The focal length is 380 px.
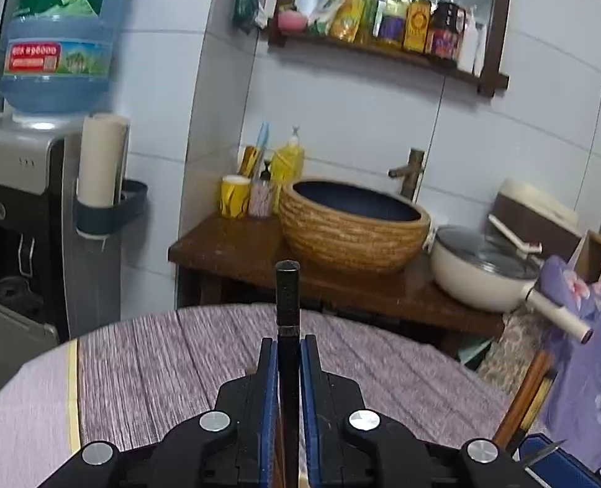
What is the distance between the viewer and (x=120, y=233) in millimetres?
886

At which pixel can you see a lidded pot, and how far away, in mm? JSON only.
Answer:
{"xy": [480, 268], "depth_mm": 743}

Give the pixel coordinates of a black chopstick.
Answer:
[287, 305]

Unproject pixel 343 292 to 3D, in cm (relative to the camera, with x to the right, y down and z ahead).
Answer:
(8.9, 10.0, 78.7)

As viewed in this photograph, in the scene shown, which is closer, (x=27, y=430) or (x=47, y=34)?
(x=27, y=430)

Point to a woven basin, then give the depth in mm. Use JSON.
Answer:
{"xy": [352, 225], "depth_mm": 778}

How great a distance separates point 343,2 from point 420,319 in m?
0.869

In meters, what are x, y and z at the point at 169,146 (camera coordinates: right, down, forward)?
(-0.296, -0.223, 0.807)

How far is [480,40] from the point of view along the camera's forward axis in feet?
3.049

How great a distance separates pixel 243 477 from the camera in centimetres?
6.4

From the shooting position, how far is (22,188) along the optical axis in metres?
0.569

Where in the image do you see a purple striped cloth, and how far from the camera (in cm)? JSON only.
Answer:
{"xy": [176, 380], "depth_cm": 44.6}

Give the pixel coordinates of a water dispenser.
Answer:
(39, 218)

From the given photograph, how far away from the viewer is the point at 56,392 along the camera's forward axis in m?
0.359

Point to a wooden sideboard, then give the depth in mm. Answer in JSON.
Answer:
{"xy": [238, 256], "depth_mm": 847}

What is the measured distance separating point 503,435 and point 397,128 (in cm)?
104.1

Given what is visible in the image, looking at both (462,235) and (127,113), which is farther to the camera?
(462,235)

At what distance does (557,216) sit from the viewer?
0.911m

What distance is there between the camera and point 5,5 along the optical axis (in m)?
0.572

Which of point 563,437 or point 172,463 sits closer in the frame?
point 172,463

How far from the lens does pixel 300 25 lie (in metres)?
0.955

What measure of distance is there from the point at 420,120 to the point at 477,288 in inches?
22.62

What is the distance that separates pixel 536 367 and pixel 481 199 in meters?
1.061
